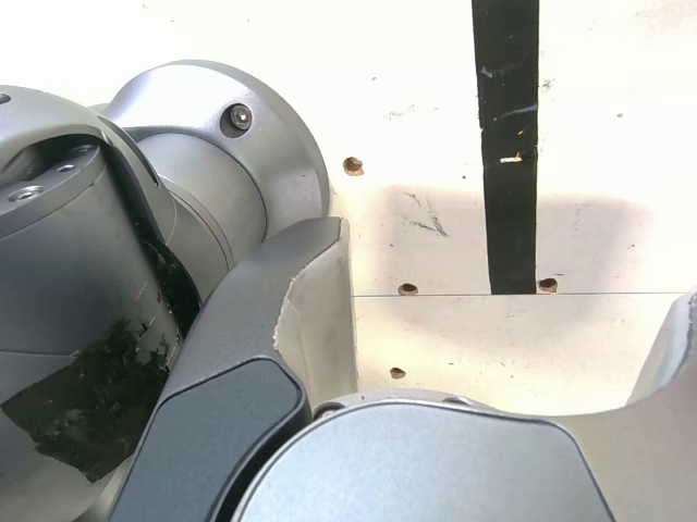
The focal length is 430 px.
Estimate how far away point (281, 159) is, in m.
0.169
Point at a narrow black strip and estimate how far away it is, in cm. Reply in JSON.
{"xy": [506, 24], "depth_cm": 13.7}
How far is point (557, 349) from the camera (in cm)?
21.5
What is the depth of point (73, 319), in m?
0.091
